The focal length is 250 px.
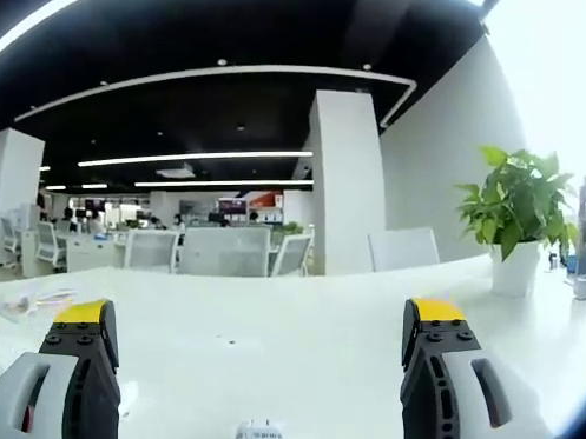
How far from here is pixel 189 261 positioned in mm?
1139

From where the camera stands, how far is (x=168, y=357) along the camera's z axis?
305 millimetres

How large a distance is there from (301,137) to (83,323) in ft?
13.784

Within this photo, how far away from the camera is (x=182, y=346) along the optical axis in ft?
1.146

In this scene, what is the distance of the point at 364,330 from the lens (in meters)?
0.450

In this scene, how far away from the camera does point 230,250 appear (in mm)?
1153

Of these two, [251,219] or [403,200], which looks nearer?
[403,200]

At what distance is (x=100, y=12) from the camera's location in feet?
3.554

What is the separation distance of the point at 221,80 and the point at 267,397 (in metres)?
3.056

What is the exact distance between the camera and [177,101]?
9.159 feet

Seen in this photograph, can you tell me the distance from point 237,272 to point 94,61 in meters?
2.754

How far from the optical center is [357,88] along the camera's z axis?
277.4 centimetres

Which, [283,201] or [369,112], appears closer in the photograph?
[369,112]

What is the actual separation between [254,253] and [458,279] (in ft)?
2.899

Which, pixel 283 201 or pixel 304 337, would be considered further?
pixel 283 201

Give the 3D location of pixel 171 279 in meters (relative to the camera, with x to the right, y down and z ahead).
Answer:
(-0.439, 0.232, 0.822)

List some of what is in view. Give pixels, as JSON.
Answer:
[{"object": "potted plant", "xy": [518, 215]}]

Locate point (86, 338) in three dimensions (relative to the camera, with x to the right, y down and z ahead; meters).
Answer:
(-0.080, 0.052, 0.066)
